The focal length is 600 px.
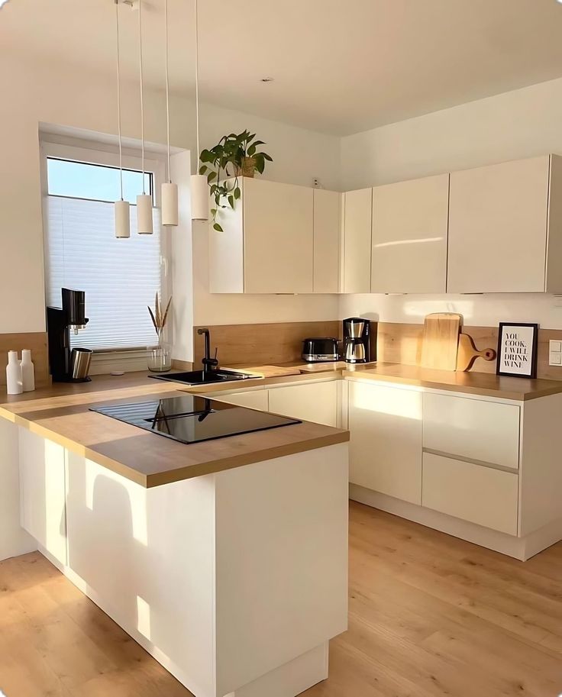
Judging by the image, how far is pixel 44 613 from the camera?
2.56 metres

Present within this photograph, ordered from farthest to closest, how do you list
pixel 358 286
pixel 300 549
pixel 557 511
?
pixel 358 286, pixel 557 511, pixel 300 549

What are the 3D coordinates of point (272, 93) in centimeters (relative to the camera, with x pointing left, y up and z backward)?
(5, 152, -359)

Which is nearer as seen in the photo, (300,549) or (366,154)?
(300,549)

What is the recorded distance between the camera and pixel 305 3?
2.49m

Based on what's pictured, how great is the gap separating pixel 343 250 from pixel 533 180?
55.1 inches

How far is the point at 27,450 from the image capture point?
2.96 meters

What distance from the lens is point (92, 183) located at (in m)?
3.57

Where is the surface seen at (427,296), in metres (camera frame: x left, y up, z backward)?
(-0.98, 0.35, -4.02)

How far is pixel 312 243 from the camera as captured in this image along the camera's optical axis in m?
4.01

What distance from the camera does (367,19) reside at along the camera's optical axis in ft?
8.64

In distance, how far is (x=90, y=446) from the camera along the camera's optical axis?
1.94 metres

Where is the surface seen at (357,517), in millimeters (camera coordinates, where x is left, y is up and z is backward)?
(-467, -1027, -3664)

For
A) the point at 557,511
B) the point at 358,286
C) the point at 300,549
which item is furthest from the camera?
the point at 358,286

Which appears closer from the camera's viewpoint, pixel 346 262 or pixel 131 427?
pixel 131 427

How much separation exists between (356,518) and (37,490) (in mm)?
1824

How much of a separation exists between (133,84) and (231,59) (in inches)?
28.1

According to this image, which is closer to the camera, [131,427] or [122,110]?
[131,427]

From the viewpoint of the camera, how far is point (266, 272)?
148 inches

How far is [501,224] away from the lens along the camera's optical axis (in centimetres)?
325

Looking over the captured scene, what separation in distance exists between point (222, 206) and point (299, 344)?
1.18 meters

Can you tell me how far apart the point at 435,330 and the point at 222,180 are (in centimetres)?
168

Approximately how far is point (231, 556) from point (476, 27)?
2.49 meters
